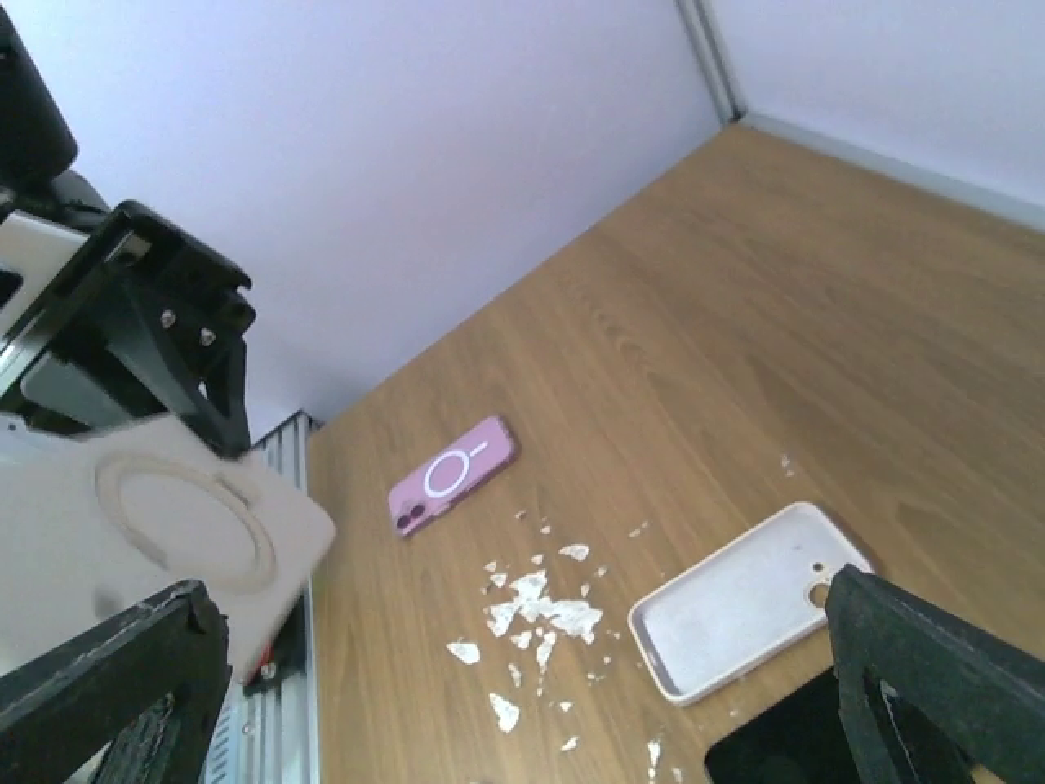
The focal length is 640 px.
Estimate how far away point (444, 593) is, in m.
0.56
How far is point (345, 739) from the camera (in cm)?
51.9
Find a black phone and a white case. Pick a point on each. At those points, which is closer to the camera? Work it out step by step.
Black phone: at (794, 743), depth ≈ 35.0 cm
White case: at (751, 603), depth ≈ 41.4 cm
Comparison: 35.0 < 41.4
Closer: black phone
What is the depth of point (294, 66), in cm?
68.2
